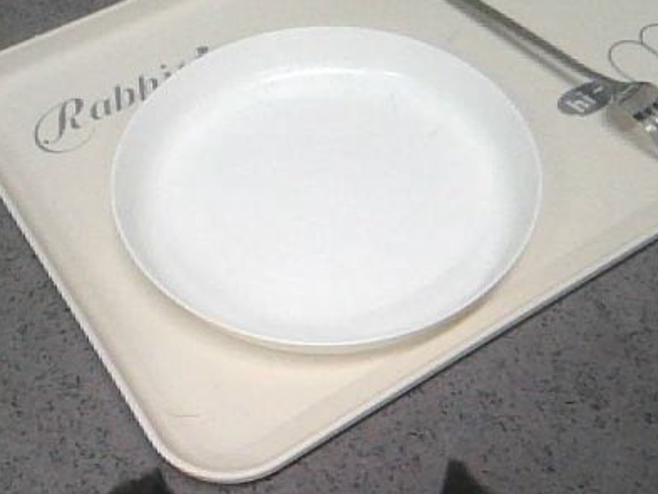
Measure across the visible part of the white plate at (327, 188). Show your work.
Actual size ≈ 18.1 cm
Edge pixels: (113, 189), (539, 189)
Apparent size = 539 - 113 = 426 px
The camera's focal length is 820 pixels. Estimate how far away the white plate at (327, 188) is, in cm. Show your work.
Distance from the camera = focal length * actual size / apparent size = 820 * 18.1 / 426 = 34.8 cm
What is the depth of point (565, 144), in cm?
37.7
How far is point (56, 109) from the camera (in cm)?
40.2
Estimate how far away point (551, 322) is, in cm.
32.8
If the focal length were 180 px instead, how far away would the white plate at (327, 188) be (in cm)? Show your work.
Distance from the camera = focal length * actual size / apparent size = 180 * 18.1 / 426 = 7.6 cm
